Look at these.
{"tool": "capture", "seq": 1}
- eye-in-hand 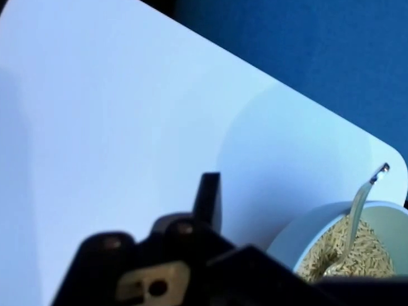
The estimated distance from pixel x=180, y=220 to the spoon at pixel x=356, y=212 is 168mm.
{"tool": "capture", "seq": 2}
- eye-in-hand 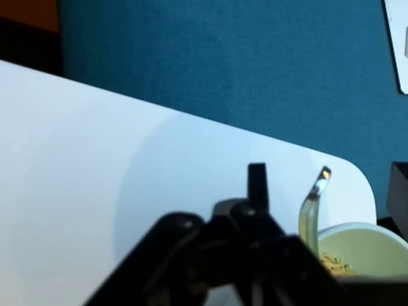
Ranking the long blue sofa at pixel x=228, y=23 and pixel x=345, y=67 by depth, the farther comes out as pixel x=345, y=67.
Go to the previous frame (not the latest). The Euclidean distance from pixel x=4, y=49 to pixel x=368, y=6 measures 512mm.
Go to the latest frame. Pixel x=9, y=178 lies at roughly 201mm from the camera.
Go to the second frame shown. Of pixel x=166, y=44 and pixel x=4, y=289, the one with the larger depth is pixel x=166, y=44.
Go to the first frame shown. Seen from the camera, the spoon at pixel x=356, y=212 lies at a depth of 250mm.
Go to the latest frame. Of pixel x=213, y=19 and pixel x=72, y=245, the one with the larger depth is pixel x=213, y=19.
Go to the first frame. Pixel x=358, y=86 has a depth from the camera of 576mm.
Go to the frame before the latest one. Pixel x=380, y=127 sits 602mm from the camera.
